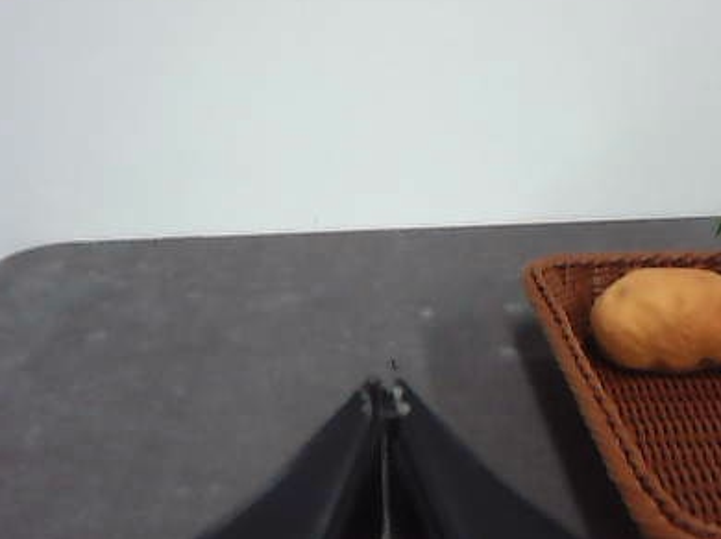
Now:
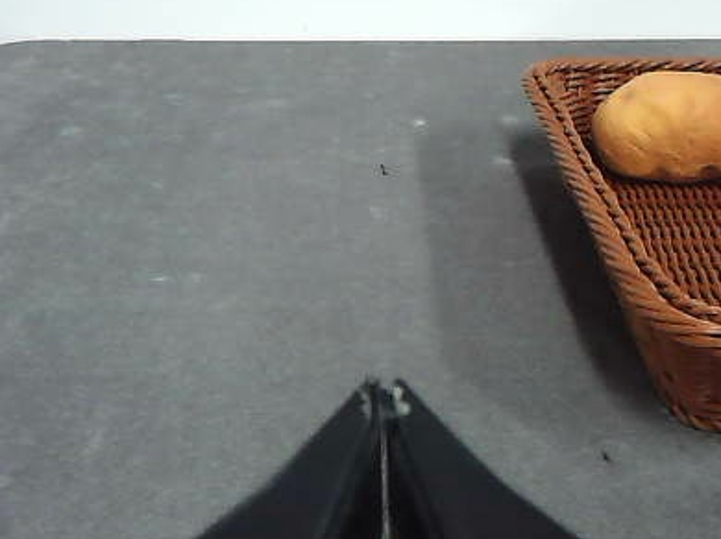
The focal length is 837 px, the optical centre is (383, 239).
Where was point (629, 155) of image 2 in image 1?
[627, 350]
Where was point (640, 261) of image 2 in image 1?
[640, 475]
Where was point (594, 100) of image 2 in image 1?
[591, 294]
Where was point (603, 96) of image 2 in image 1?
[599, 290]
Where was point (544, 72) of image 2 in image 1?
[541, 271]
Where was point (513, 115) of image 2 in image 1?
[516, 303]
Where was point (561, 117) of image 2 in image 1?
[558, 318]
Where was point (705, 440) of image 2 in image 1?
out of view
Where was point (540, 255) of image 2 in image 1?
[548, 453]
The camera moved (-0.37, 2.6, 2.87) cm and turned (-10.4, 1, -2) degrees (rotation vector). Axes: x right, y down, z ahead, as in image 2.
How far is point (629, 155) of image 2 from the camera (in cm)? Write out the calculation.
Same point in image 1: (627, 350)
Lens distortion: small
Corrected for the turn = (627, 350) rotated by (10.4, -1, 2) degrees = (608, 205)
Disparity in y = 205 - 155 = 50 px
Pixels from centre = 205 - 239 = -34 px
Depth = (focal length × move down - pixels from centre × move ahead) / disparity = (837 × 2.6 - (-34) × 2.87) / 50 = (2176.2 - (-97.58)) / 50 = 2273.78 / 50 = 45.5 cm
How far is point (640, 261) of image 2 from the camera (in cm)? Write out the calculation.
Same point in image 1: (640, 475)
Lens distortion: small
Corrected for the turn = (640, 475) rotated by (10.4, -1, 2) degrees = (610, 325)
Disparity in y = 325 - 261 = 64 px
Pixels from centre = 325 - 239 = 86 px
Depth = (focal length × move down - pixels from centre × move ahead) / disparity = (837 × 2.6 - 86 × 2.87) / 64 = (2176.2 - 246.82) / 64 = 1929.38 / 64 = 30.1 cm
